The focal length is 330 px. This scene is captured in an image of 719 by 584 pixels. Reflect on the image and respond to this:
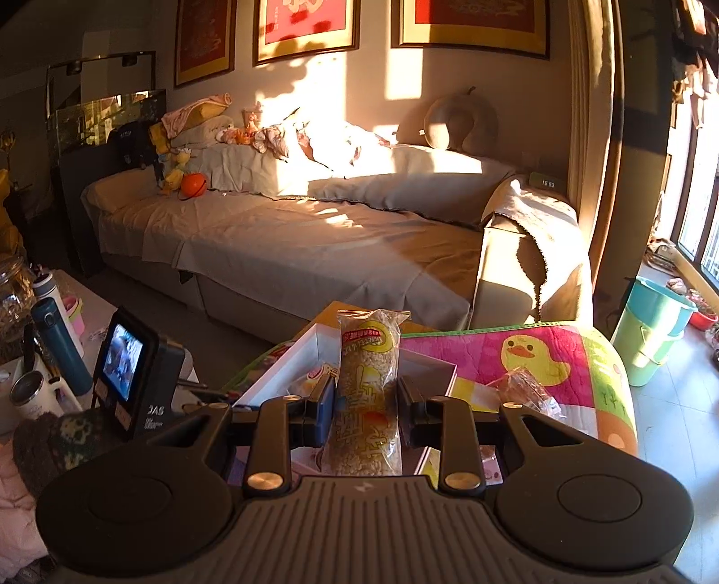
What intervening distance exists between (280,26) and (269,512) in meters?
2.12

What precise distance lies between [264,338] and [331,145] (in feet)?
2.86

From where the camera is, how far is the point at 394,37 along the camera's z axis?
47.39 inches

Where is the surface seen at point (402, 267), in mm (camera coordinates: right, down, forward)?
(103, -103, 916)

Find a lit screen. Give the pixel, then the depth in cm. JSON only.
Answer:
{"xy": [130, 363], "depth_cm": 19.6}

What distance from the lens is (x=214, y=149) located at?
167.8cm

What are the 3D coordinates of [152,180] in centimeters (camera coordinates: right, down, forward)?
(-142.9, -83.6, 181.1)

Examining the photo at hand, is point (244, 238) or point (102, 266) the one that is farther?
point (102, 266)

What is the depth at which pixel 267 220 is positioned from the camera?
1.23 metres

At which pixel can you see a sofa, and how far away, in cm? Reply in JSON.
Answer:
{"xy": [292, 234], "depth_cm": 110.2}

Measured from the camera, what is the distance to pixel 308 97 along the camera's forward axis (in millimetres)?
1537

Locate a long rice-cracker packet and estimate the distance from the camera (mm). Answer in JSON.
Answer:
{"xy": [367, 381], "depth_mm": 124}

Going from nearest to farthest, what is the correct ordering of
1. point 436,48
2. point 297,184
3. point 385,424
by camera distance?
point 385,424
point 436,48
point 297,184

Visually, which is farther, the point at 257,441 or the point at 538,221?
the point at 538,221

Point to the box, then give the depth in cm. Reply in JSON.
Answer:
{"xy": [288, 372], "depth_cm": 40.1}

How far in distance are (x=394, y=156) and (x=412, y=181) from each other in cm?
13.5

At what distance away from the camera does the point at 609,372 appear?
454 millimetres

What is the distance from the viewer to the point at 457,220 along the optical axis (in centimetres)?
126.2

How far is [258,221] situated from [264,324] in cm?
40.4

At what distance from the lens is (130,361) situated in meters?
0.20

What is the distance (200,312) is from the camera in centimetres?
136.8

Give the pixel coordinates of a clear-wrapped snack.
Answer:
(523, 387)

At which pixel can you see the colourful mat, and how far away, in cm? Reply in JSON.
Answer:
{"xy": [539, 354], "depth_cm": 49.6}
